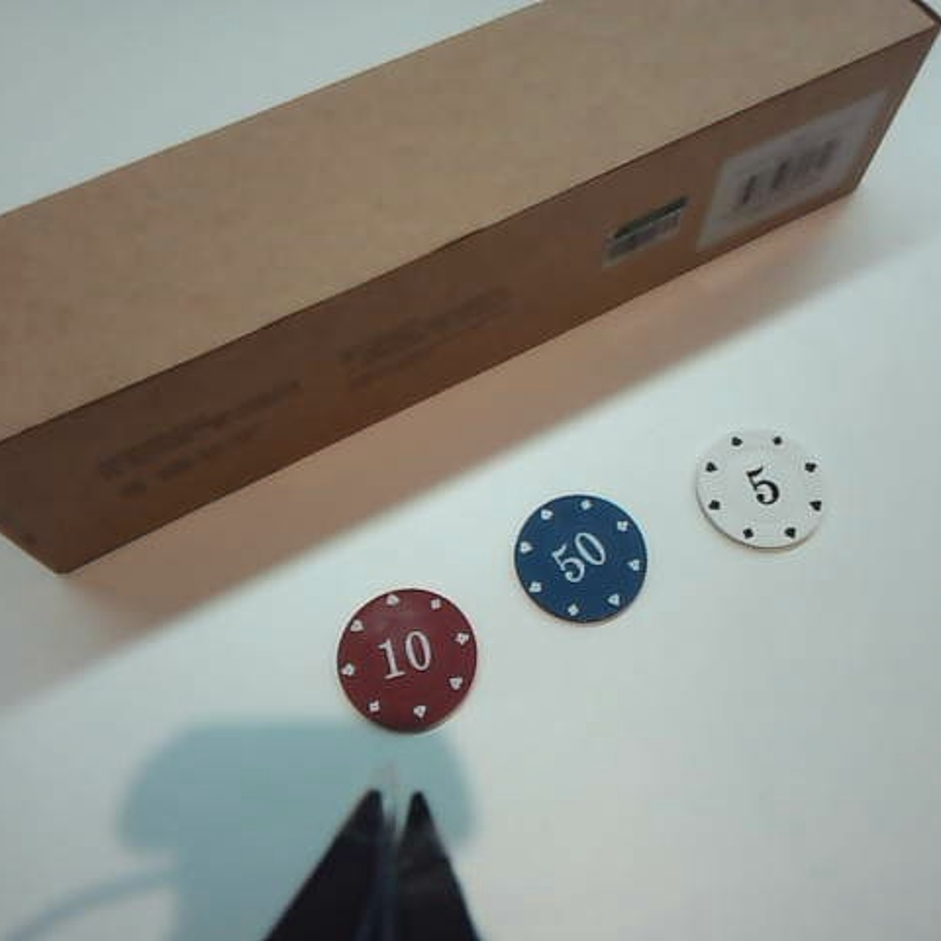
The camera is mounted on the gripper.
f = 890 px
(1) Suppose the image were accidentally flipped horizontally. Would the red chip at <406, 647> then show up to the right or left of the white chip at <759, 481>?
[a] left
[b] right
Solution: [b]
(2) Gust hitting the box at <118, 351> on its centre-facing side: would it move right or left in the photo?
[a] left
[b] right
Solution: [a]
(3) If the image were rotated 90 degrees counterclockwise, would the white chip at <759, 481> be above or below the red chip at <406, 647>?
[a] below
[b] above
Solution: [b]
